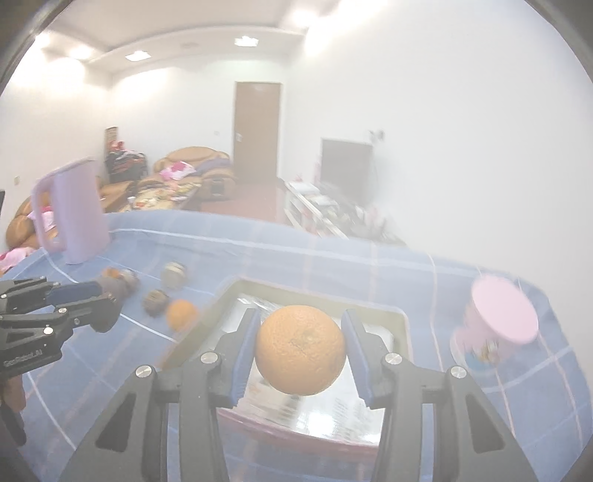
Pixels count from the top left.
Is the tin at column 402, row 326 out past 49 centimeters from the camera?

no

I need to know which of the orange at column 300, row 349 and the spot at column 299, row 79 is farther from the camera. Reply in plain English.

Between the orange at column 300, row 349 and the spot at column 299, row 79, the object deeper in the scene is the spot at column 299, row 79.

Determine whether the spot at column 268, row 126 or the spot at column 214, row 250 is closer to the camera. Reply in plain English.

Of the two, the spot at column 268, row 126 and the spot at column 214, row 250, the one nearest the camera is the spot at column 214, row 250.

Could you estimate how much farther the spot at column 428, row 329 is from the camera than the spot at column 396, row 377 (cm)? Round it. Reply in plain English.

The camera's distance to the spot at column 428, row 329 is greater than its distance to the spot at column 396, row 377 by 19 centimeters.

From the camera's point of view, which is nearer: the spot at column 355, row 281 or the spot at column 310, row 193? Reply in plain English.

The nearer to the camera, of the spot at column 355, row 281 and the spot at column 310, row 193, is the spot at column 355, row 281.

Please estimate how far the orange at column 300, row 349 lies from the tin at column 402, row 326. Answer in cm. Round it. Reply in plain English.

The orange at column 300, row 349 and the tin at column 402, row 326 are 17 centimeters apart.

